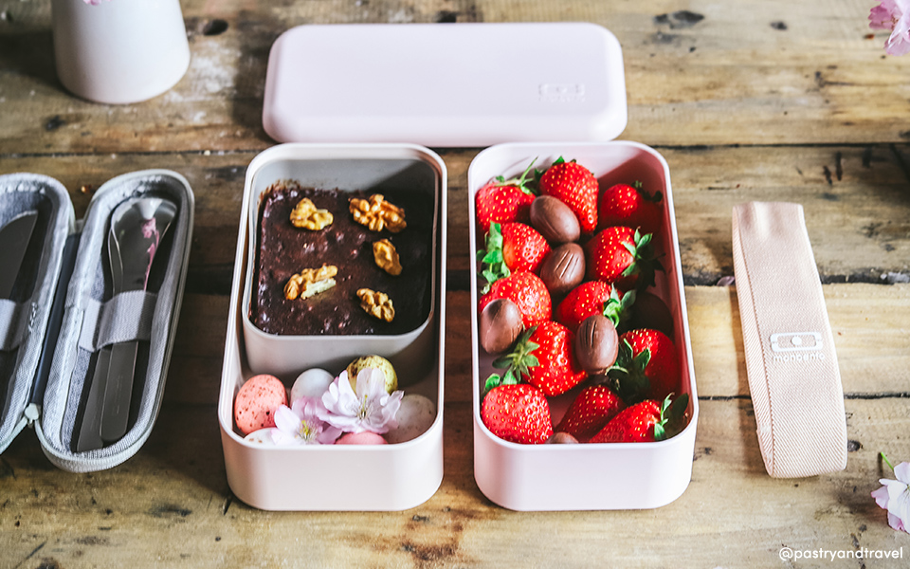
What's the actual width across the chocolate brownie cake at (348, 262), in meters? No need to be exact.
0.08 m
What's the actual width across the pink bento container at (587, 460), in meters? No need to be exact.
0.09 m
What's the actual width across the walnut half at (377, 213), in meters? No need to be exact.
0.02 m
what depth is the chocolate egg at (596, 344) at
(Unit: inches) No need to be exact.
20 in
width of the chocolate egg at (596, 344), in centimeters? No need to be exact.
2 cm
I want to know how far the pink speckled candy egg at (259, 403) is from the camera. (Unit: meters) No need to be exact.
0.52 m
